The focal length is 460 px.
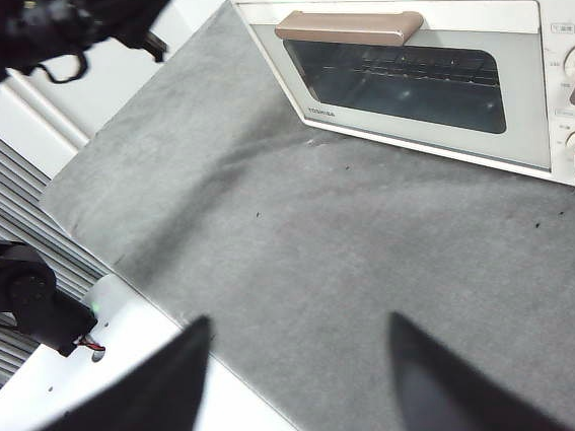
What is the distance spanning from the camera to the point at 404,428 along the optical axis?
1.152 feet

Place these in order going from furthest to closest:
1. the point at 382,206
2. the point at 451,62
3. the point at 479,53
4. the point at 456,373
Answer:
the point at 382,206, the point at 451,62, the point at 479,53, the point at 456,373

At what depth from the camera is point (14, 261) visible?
18.83 inches

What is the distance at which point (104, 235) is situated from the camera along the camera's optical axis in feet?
2.213

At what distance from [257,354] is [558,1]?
37.0 cm

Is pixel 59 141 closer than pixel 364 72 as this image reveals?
No

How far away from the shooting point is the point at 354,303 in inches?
17.02

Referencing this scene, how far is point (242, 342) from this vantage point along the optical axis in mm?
463

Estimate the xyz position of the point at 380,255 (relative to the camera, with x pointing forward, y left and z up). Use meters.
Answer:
(0.451, -0.093, -0.039)

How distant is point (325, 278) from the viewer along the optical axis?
46.4cm

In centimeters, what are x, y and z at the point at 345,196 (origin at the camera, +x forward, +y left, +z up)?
(51.6, -6.6, 2.2)

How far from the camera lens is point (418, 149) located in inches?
19.15

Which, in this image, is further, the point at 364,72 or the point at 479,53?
the point at 364,72

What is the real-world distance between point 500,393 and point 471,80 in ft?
1.080

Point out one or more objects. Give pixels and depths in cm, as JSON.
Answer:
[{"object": "bench", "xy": [370, 252], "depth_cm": 45.8}]

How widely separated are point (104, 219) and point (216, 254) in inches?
9.57

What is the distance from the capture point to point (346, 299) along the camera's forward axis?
1.442 feet

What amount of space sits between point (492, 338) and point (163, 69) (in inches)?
31.06
